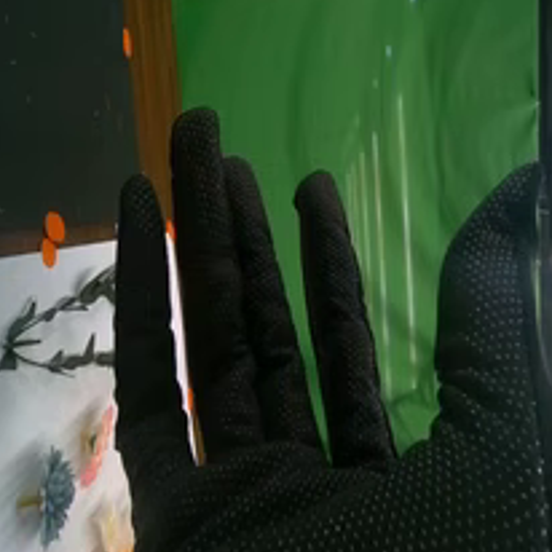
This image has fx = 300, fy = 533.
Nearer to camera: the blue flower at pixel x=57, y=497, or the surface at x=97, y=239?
the blue flower at pixel x=57, y=497
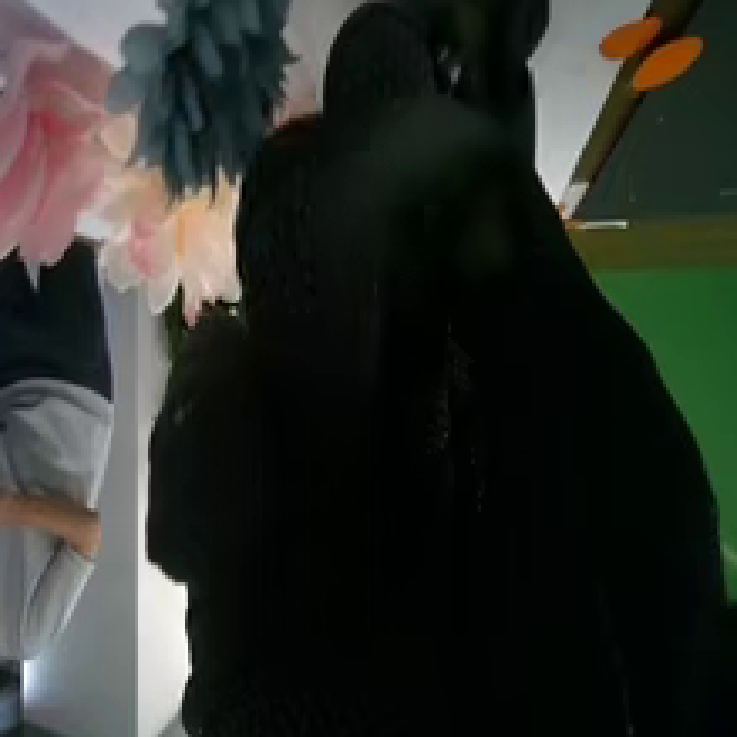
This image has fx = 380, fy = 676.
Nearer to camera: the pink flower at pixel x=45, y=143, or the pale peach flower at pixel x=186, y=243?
the pink flower
